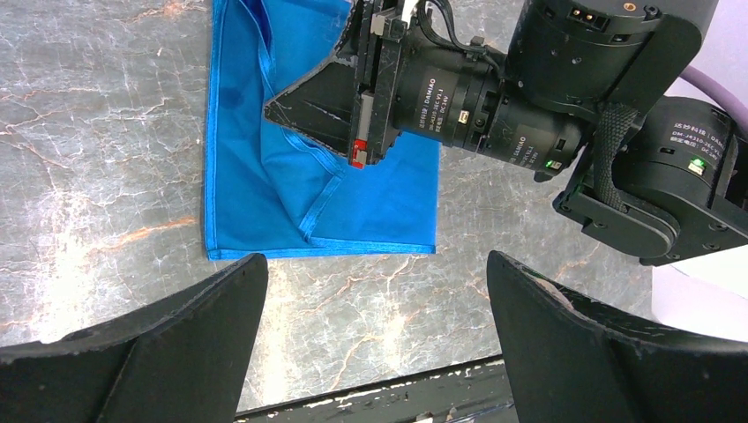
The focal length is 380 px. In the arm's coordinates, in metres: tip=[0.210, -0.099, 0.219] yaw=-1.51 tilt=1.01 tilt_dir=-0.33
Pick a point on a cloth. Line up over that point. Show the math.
Cloth: at (297, 206)
Going straight down, the gripper lands at: (251, 239)
Offset right in the image ≈ 0.042 m
Offset up in the image ≈ 0.029 m
Image right, in the arm's axes = (cos(yaw), sin(yaw)) = (cos(-1.51), sin(-1.51)) = (0.061, -0.998)
Image up, in the arm's axes = (-sin(yaw), cos(yaw)) = (0.998, 0.061)
Move = offset right · image right + offset up · image up = 0.042 · (0.061, -0.998) + 0.029 · (0.998, 0.061) = (0.032, -0.040) m
New position = tip + move = (0.210, -0.099) + (0.032, -0.040) = (0.242, -0.139) m
Length of the move = √(0.032² + (-0.040)²) = 0.051 m
Lined up already (within 0.02 m)? 0.051 ≥ 0.02, so no
